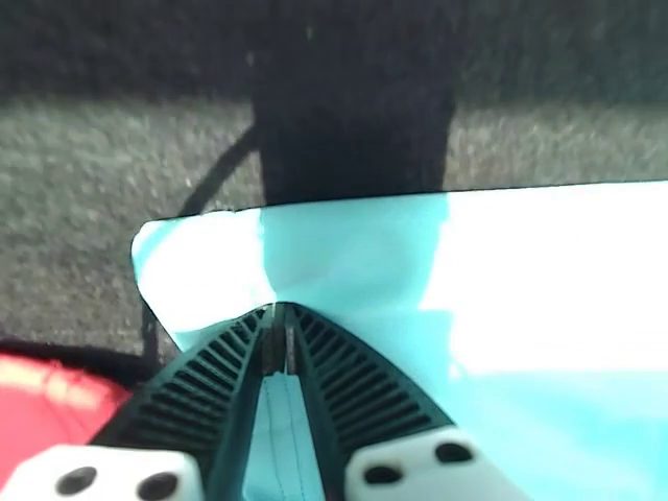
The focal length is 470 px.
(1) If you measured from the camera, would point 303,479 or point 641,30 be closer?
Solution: Point 641,30.
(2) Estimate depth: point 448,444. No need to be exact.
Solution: 0.08 m.
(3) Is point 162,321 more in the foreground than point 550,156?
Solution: No.
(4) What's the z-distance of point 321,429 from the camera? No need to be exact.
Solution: 0.09 m.
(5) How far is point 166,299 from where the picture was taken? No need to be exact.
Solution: 0.13 m.
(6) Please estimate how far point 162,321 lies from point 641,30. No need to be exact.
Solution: 0.14 m.
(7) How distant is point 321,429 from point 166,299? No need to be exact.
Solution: 0.06 m.
